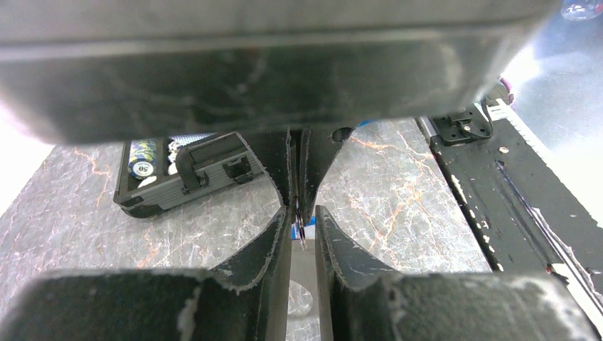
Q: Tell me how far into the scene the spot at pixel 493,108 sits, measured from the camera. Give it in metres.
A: 0.467 m
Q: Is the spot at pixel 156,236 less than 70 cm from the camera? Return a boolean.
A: True
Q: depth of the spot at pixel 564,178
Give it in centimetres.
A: 36.1 cm
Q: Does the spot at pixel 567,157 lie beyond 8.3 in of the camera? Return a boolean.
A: True
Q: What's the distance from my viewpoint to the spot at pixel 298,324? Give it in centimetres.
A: 30.9 cm
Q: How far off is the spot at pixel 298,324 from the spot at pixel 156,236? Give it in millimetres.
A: 236 mm
